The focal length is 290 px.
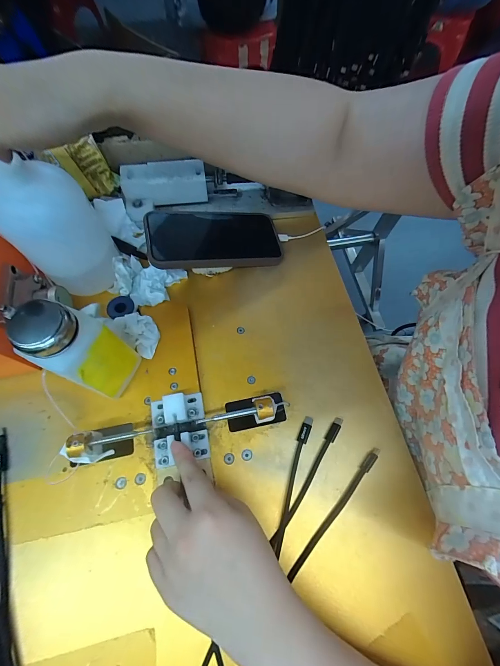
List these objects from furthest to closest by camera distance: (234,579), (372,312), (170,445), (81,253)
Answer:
(372,312) > (81,253) > (170,445) > (234,579)

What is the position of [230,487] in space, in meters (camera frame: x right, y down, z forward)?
(-0.018, 0.146, 0.273)

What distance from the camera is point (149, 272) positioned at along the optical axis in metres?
0.34

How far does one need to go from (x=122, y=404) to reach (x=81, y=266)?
148 millimetres

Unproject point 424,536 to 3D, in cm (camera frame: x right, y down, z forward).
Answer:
(15.8, 18.4, 26.2)

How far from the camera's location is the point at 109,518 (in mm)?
262

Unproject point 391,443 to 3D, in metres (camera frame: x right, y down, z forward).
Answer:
(0.141, 0.110, 0.289)

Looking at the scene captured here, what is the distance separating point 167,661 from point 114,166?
1.728 ft

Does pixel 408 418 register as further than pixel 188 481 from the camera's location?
Yes

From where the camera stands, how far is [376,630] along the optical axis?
23.4 cm

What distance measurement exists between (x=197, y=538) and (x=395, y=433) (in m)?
0.21

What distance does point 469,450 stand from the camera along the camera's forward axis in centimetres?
19.9

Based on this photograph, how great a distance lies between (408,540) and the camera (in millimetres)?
260

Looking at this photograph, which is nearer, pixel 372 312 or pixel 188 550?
pixel 188 550

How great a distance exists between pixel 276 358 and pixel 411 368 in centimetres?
13.6

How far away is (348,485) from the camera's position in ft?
0.91

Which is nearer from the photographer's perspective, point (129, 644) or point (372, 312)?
point (129, 644)

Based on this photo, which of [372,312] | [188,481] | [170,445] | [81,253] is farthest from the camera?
[372,312]

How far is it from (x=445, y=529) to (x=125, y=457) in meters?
0.27

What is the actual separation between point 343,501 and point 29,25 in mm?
1753

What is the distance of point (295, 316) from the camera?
343 millimetres

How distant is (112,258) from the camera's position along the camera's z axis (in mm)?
318

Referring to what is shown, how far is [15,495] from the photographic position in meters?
0.27
